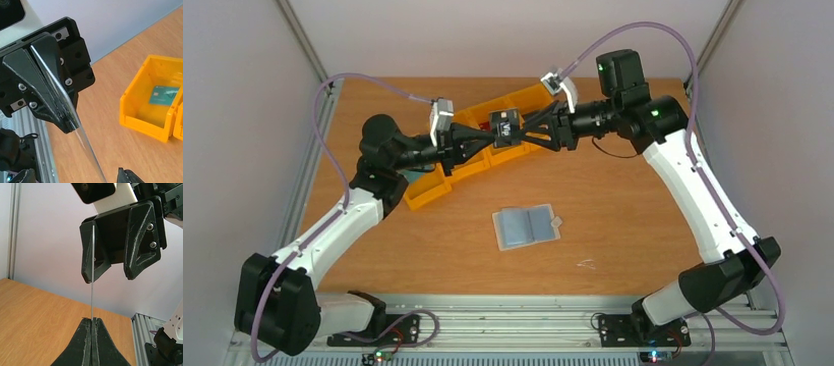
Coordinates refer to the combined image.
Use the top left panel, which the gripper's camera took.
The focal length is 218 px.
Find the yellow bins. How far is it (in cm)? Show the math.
Pixel: (142, 114)
Endpoints: (138, 132), (174, 58)
Apparent size = √((174 − 138)² + (132 − 58)²) = 82 px
Real size ≈ 18.2 cm
Distance = focal length × real size / apparent size = 218 × 18.2 / 82 = 48.4 cm
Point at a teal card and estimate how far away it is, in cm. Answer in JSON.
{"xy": [165, 95], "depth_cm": 52.6}
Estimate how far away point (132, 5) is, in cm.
71.3
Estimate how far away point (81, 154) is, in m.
0.556
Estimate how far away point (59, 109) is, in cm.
14.3
